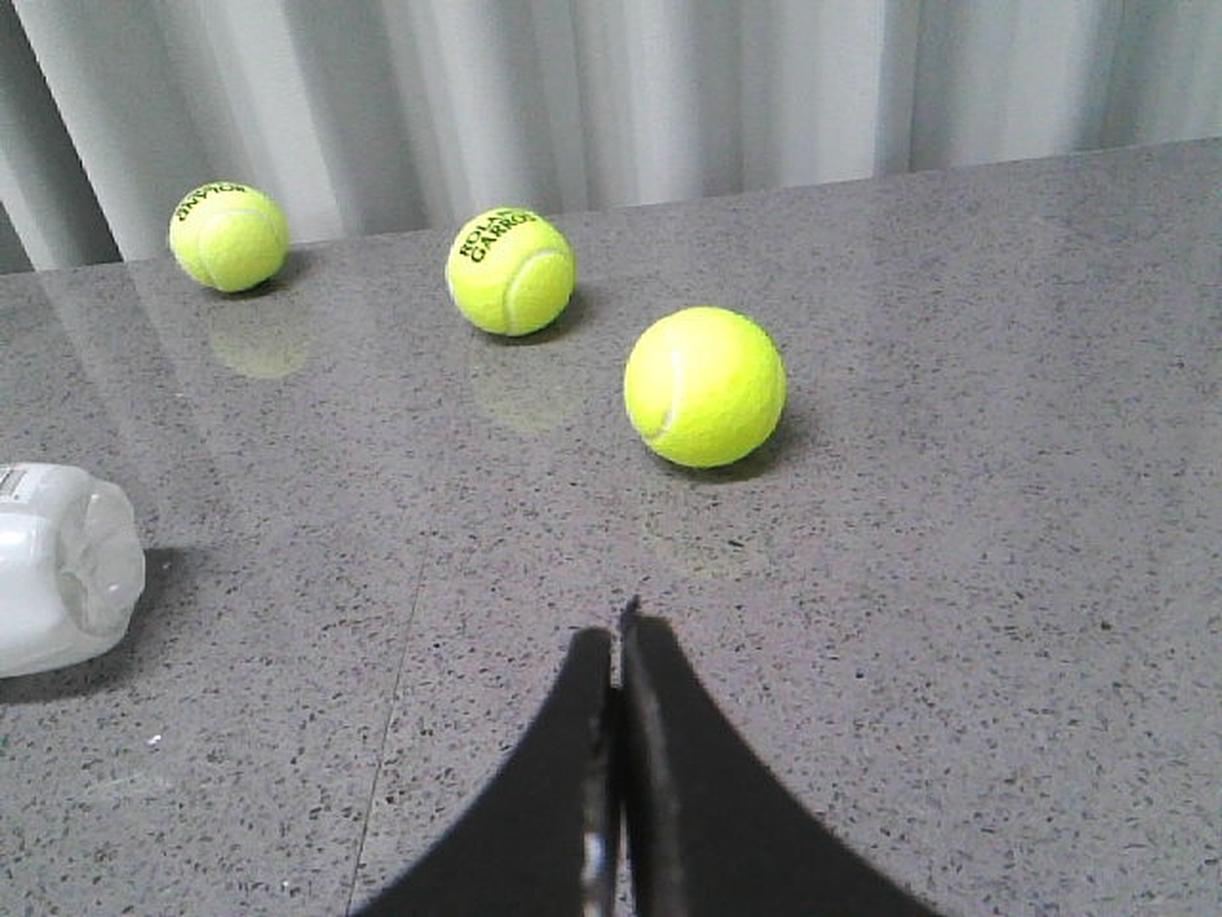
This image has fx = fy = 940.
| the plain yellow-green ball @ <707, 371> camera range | 14.4 inches |
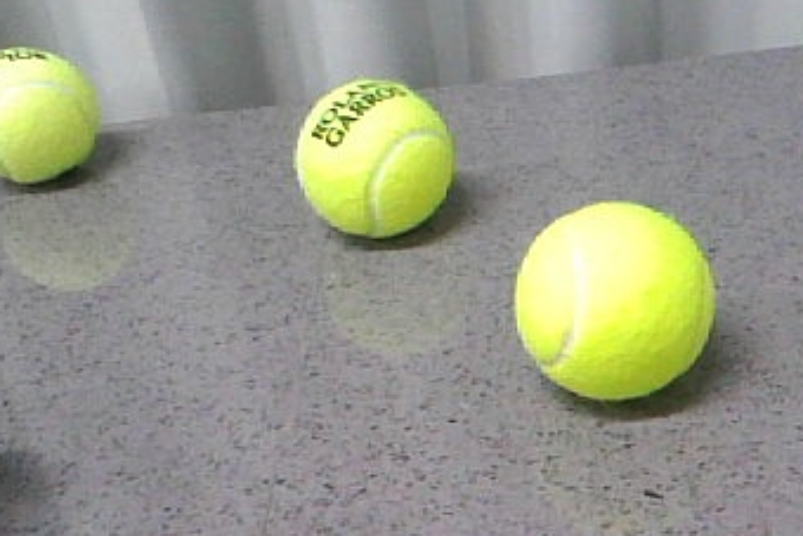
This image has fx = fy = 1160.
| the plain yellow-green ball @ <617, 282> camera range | 14.4 inches |
